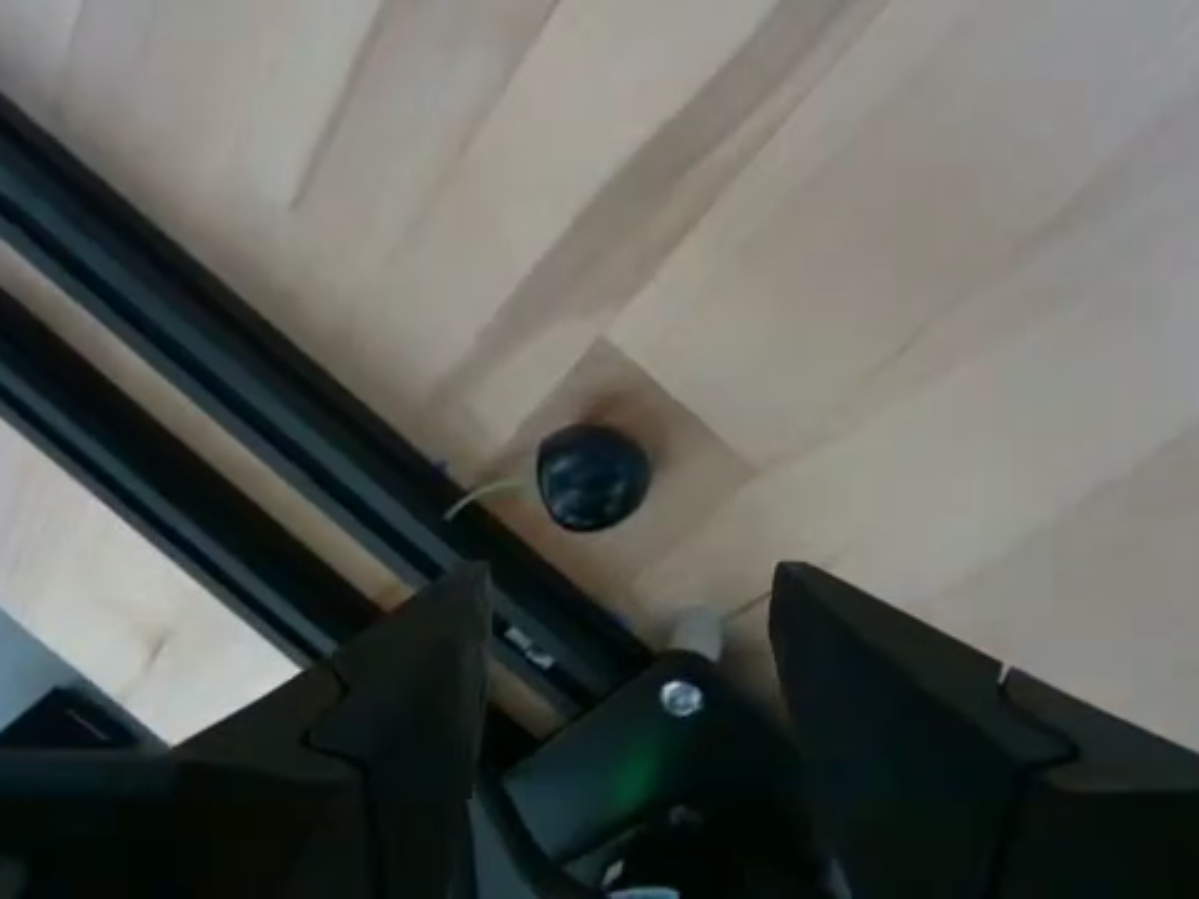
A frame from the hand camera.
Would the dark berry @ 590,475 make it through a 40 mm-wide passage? Yes.
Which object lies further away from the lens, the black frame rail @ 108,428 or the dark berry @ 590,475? The black frame rail.
